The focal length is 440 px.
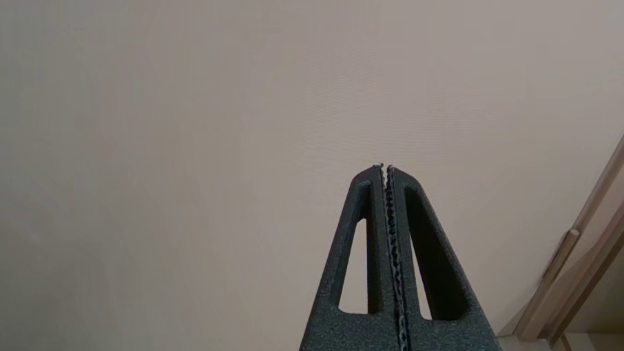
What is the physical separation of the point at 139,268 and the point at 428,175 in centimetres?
40.7

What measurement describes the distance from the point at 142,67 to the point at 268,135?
0.141m

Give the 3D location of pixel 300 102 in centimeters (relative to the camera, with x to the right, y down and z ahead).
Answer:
(-1.3, -7.7, 48.0)

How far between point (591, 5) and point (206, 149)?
0.423 metres

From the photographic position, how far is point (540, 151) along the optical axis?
53.9 centimetres

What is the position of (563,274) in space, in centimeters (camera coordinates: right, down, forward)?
(40.9, 16.1, 69.6)

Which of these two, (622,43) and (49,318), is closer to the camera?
(622,43)

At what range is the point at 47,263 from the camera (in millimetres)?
605

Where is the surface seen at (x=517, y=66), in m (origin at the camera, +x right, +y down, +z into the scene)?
(0.217, -0.116, 0.468)

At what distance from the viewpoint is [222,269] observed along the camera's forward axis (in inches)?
24.83

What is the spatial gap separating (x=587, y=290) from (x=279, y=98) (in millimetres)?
630

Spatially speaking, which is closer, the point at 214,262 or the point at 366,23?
the point at 366,23

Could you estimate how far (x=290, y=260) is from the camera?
628 millimetres

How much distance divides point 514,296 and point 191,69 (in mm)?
625

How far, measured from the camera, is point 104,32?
0.428 m

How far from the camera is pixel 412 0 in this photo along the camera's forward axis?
42.3cm

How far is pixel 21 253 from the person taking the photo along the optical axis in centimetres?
59.2

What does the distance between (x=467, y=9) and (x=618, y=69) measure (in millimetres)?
197

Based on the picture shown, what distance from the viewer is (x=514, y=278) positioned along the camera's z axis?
69.5 cm

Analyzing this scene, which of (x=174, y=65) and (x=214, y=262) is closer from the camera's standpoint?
(x=174, y=65)

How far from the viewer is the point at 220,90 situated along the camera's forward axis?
468 mm
